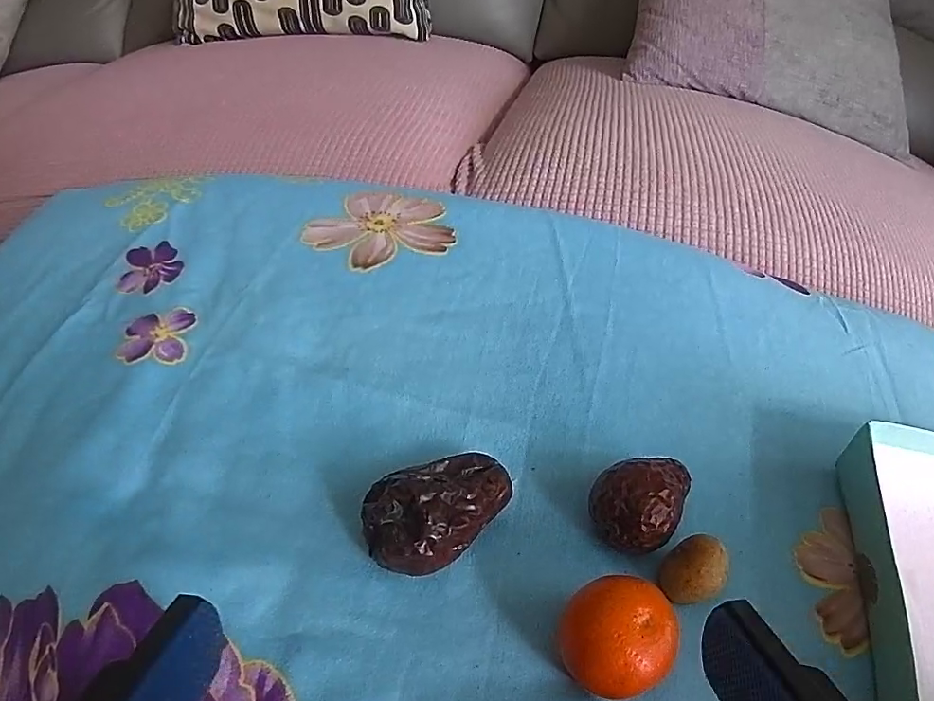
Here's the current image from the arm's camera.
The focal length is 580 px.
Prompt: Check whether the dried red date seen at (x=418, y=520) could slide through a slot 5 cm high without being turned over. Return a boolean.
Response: true

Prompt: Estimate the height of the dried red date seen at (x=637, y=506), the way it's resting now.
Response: It stands 2.4 cm high.

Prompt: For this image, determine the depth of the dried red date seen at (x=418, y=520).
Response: The depth is 17.8 cm.

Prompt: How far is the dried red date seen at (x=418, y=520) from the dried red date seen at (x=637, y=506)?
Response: About 7.2 cm.

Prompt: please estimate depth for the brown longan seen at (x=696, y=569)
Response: The depth is 18.0 cm.

